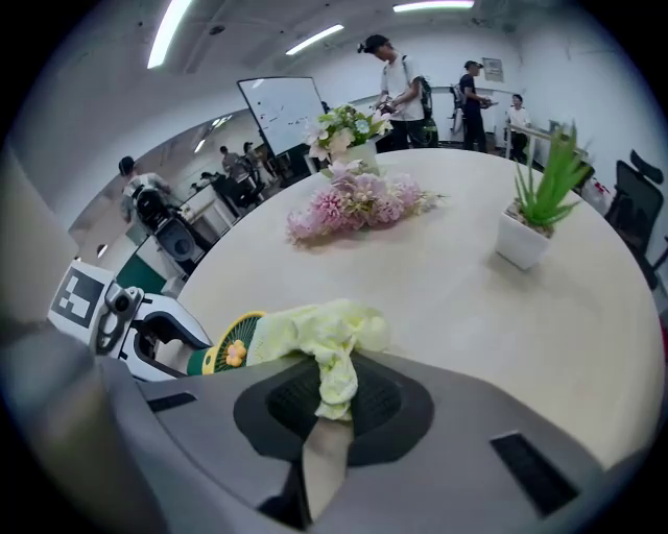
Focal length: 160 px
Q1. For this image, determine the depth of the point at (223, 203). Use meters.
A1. Close to 2.669 meters.

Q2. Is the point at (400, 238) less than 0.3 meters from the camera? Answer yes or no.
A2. Yes.

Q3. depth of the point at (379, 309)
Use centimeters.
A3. The depth is 13.4 centimeters.

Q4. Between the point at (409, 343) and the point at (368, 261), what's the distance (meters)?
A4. Looks like 0.097 meters.

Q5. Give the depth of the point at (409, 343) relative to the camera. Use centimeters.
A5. The depth is 10.8 centimeters.

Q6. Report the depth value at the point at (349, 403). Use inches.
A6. It's roughly 3.2 inches from the lens.

